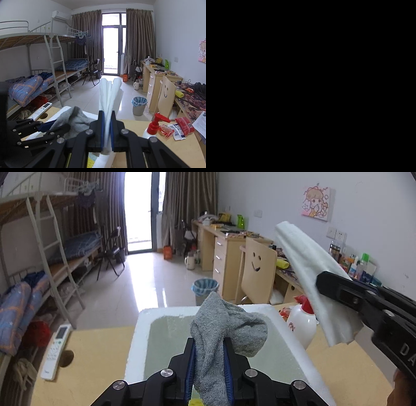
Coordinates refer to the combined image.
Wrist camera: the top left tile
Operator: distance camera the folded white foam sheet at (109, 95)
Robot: 13 cm
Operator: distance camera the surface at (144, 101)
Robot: 152 cm
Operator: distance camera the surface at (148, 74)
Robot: 214 cm
